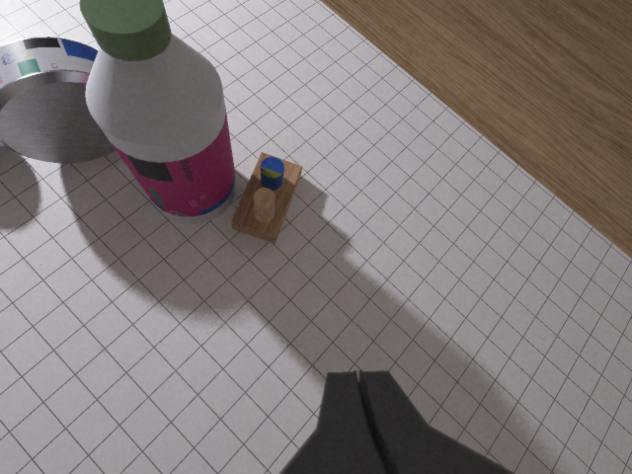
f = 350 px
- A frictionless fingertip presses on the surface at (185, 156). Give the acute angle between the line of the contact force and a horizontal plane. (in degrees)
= 1
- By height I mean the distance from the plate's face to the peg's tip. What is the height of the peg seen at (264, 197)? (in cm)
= 2.7
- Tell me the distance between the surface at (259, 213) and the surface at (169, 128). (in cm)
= 9.3
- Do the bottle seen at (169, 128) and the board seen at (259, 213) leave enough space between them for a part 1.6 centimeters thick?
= No
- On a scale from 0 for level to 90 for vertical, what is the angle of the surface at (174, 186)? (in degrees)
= 90
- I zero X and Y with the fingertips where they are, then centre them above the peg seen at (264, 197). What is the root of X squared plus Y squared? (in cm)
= 11.3
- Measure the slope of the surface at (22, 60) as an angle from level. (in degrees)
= 4
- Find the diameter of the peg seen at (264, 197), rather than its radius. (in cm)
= 1.5
